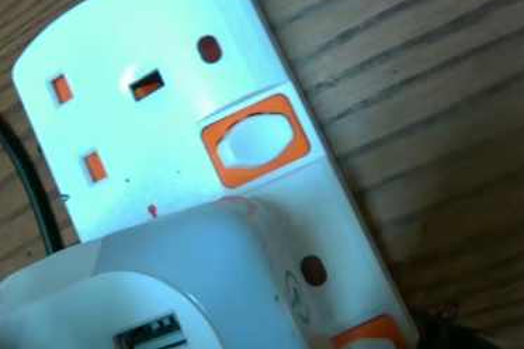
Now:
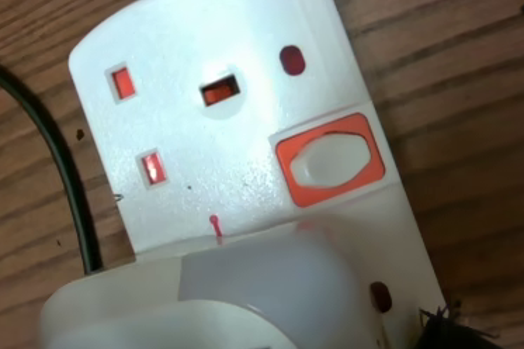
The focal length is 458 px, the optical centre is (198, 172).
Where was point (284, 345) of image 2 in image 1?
[186, 307]
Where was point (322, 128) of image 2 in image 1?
[244, 111]
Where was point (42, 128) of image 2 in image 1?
[5, 144]
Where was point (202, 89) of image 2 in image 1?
[132, 86]
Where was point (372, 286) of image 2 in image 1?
[305, 259]
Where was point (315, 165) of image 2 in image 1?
[239, 146]
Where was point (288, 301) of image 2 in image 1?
[189, 266]
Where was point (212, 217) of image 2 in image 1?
[150, 207]
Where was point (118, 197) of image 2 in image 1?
[65, 197]
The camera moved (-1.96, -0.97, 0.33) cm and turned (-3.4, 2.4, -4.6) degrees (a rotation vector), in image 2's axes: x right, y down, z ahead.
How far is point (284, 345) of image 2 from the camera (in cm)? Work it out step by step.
In image 1: (186, 307)
Lens distortion: small
With the camera's turn undone = (186, 307) rotated by (3.4, -2.4, 4.6) degrees = (158, 276)
Disparity in x = 158 - 284 = -126 px
Pixels from centre = 158 - 198 = -40 px
Depth = (focal length * move right - pixels from centre * move ahead) / disparity = (458 * (-1.96) - (-40) * 0.33) / (-126) = (-897.68 - (-13.2)) / (-126) = -884.48 / (-126) = 7.0 cm
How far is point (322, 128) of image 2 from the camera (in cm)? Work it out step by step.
In image 1: (244, 111)
Lens distortion: small
With the camera's turn undone = (244, 111) rotated by (3.4, -2.4, 4.6) degrees = (231, 87)
Disparity in x = 231 - 322 = -91 px
Pixels from centre = 231 - 198 = 33 px
Depth = (focal length * move right - pixels from centre * move ahead) / disparity = (458 * (-1.96) - 33 * 0.33) / (-91) = (-897.68 - 10.89) / (-91) = -908.57 / (-91) = 10.0 cm
